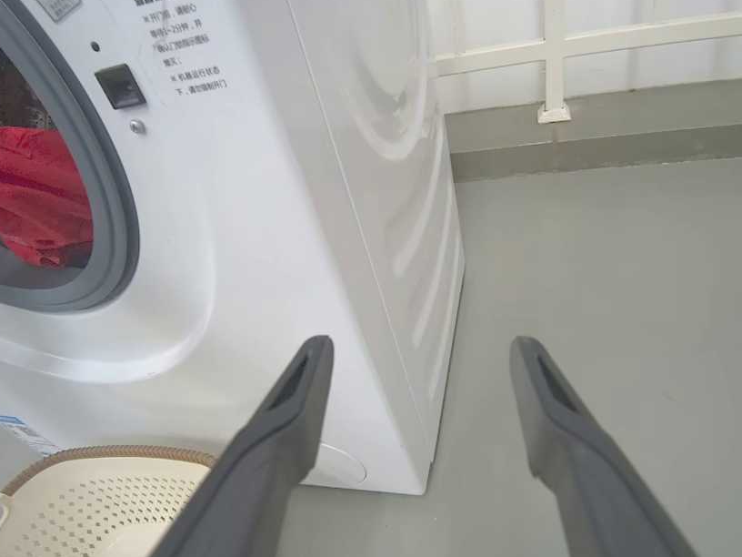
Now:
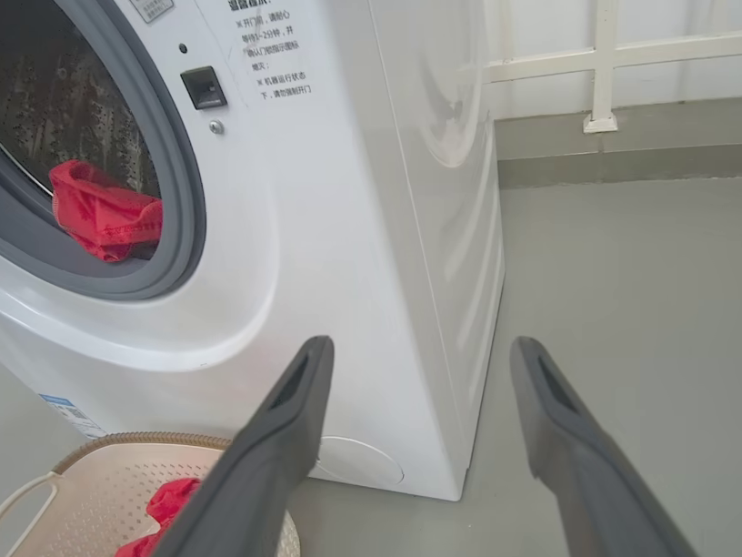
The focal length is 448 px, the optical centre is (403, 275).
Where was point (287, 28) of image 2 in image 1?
[196, 22]
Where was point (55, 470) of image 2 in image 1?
[4, 492]
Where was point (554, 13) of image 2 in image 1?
[504, 4]
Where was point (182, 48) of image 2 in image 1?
[94, 46]
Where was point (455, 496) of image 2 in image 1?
[419, 491]
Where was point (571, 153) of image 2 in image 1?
[526, 143]
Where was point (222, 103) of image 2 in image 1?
[140, 101]
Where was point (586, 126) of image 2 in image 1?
[540, 117]
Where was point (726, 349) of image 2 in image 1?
[679, 330]
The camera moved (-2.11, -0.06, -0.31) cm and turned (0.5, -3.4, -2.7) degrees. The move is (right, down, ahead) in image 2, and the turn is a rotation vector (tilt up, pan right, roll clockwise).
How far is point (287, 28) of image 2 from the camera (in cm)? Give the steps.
Same point in image 1: (196, 22)
Lens distortion: small
Without the rotation = (196, 22) rotated by (-0.5, 3.4, 2.7) degrees = (240, 25)
Disparity in x = 240 - 287 = -47 px
Pixels from centre = 240 - 403 = -163 px
Depth = (focal length * move right - pixels from centre * move ahead) / disparity = (448 * (-2.11) - (-163) * (-0.31)) / (-47) = (-945.28 - 50.53) / (-47) = -995.81 / (-47) = 21.2 cm
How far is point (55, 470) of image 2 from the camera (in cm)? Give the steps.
Same point in image 1: (4, 492)
Lens distortion: too large to triangulate
Depth ≈ 47.6 cm
